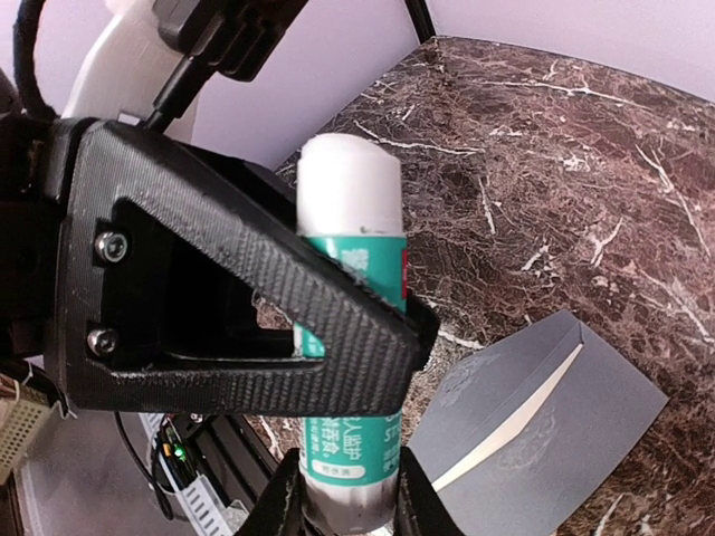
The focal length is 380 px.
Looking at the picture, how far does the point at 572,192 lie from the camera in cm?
36.7

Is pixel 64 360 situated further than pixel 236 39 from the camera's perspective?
No

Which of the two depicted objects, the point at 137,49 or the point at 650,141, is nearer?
the point at 137,49

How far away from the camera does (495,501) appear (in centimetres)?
24.6

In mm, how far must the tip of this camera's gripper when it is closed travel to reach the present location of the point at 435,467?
231

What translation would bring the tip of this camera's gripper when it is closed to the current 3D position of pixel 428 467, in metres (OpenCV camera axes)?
(0.067, 0.113, 0.191)

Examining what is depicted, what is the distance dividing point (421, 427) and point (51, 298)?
30.0 cm

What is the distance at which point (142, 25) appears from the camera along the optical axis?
84 mm

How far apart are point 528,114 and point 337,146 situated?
492 mm

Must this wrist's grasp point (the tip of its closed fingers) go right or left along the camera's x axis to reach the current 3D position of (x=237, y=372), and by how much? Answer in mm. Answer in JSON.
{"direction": "left", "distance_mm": 21}

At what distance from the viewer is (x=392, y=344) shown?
61mm

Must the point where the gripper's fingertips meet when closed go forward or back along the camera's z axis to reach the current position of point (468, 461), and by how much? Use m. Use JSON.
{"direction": "forward", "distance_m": 0.180}

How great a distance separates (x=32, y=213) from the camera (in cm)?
6.4

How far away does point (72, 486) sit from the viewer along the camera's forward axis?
41.1 cm

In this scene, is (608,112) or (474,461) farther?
(608,112)

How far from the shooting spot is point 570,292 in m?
0.32

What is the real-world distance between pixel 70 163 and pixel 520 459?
32.4 centimetres

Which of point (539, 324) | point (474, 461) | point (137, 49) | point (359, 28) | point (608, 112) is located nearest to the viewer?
point (137, 49)

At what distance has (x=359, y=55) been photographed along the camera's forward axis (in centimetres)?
63.4

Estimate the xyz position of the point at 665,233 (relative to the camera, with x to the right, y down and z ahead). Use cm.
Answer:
(32.4, -3.5, 29.5)

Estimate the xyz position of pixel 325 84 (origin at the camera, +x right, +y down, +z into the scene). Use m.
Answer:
(-0.038, -0.322, 0.617)

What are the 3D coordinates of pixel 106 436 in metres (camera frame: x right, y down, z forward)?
(-0.344, 0.240, 0.438)

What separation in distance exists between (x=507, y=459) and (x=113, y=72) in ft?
1.10

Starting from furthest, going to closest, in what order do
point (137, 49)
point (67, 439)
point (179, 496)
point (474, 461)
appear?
point (67, 439) > point (179, 496) > point (474, 461) > point (137, 49)

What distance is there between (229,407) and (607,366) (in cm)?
31.4

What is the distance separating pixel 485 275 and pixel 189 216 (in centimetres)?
34.0

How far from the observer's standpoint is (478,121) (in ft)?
1.59
